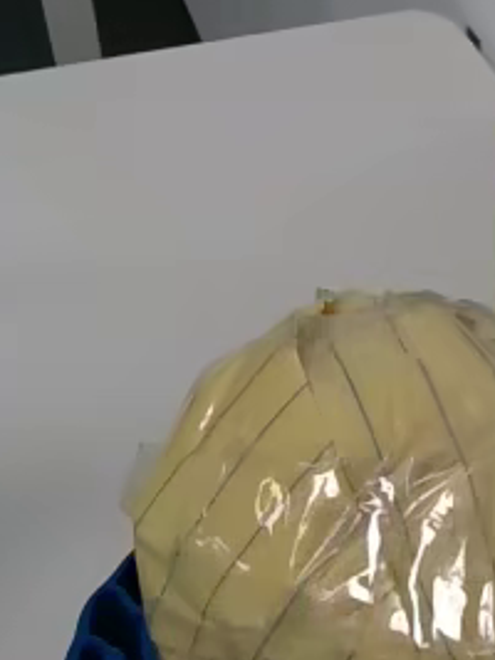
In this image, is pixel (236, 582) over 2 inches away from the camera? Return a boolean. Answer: True
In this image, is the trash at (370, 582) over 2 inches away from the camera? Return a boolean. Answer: True
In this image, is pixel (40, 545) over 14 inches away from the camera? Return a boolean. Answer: True
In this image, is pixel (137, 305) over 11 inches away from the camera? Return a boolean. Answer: True
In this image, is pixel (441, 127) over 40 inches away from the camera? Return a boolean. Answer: False
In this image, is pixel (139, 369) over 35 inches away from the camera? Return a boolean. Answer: False
